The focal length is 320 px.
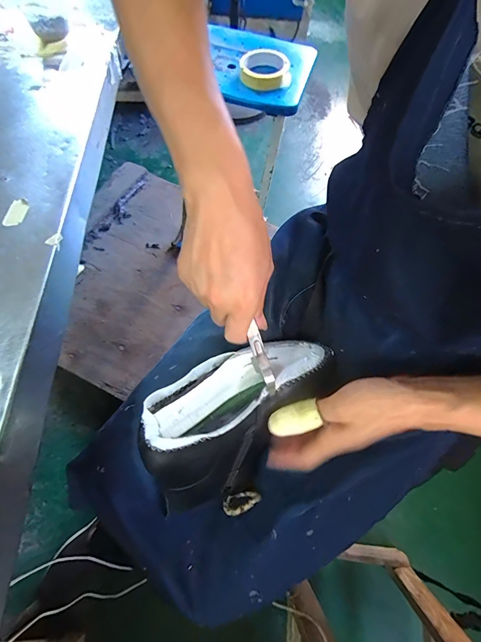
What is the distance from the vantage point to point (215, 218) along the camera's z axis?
265 mm

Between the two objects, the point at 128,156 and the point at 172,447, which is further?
the point at 128,156

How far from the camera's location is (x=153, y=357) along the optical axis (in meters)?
0.909

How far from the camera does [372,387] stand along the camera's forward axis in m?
0.307

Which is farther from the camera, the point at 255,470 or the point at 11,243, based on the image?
the point at 255,470

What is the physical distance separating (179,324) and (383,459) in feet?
2.300

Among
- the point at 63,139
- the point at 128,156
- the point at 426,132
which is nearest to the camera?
the point at 426,132

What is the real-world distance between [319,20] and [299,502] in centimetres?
243.9

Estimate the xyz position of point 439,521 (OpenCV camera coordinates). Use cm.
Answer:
(59.2, 59.4, 95.6)

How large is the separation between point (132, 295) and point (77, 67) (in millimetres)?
595

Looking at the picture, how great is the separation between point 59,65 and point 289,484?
68.9 centimetres

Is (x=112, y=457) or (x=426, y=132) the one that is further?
(x=112, y=457)

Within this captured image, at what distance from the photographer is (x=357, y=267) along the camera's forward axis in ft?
0.971

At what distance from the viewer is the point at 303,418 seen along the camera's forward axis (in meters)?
0.324

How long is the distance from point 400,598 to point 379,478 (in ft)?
2.316

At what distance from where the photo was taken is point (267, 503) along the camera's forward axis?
39.5 centimetres

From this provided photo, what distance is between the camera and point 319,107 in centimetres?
166.1

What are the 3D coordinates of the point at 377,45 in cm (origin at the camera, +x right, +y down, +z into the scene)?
(10.1, -20.2, 23.6)

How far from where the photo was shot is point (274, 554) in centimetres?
37.2

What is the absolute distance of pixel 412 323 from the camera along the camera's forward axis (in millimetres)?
267

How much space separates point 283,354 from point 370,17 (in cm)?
29.9

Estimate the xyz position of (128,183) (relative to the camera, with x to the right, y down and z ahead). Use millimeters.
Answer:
(-408, -500, 1171)

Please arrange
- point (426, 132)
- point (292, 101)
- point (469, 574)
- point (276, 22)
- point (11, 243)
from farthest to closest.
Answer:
point (276, 22) > point (469, 574) > point (292, 101) > point (11, 243) > point (426, 132)
